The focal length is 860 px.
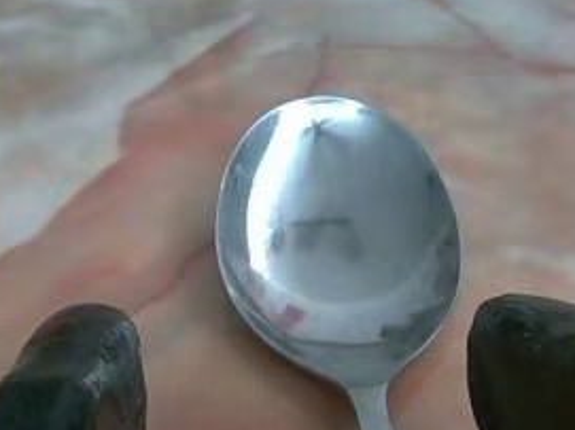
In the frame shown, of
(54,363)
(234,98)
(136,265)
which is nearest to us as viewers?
(54,363)

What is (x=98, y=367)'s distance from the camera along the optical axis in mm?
85

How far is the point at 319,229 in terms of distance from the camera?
5.34 inches

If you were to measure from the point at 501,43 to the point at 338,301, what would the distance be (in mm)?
104

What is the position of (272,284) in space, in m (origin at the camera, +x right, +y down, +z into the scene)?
(-0.002, 0.011, 0.131)

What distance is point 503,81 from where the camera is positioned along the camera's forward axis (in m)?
0.194

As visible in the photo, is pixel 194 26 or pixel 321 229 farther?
pixel 194 26

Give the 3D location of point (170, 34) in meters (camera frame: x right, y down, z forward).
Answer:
(-0.030, -0.046, 0.222)

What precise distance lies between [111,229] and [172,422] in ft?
0.159

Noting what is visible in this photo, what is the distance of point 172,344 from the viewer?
0.443ft

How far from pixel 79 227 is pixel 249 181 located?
0.131 ft

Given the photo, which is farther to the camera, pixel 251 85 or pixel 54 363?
pixel 251 85

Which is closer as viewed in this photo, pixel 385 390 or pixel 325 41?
pixel 385 390

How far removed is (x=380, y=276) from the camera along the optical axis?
0.133 metres

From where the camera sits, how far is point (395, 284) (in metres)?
0.133

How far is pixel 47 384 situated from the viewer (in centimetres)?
7.7

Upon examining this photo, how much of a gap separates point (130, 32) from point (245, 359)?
121mm

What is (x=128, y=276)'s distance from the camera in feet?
0.487

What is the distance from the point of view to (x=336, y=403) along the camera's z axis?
0.408 feet

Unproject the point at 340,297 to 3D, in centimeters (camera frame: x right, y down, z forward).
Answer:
(0.8, 1.3, 13.1)

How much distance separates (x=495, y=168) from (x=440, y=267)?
4.1 cm

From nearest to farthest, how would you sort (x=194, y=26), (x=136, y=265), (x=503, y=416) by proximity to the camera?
1. (x=503, y=416)
2. (x=136, y=265)
3. (x=194, y=26)

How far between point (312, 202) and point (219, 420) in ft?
0.125
